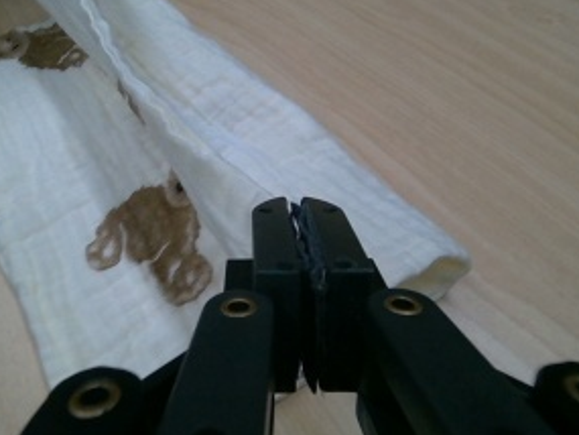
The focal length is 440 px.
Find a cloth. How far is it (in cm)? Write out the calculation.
Location: (163, 131)
Edges: (39, 350), (265, 86)
Size in the image = √((265 − 39)² + (350 − 86)²) = 348 px
True size ≈ 16.2 cm
Depth = focal length × true size ÷ size in the image = 440 × 16.2 ÷ 348 = 20.5 cm
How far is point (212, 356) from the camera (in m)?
0.060
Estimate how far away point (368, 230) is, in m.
0.179
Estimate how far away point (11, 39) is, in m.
0.293
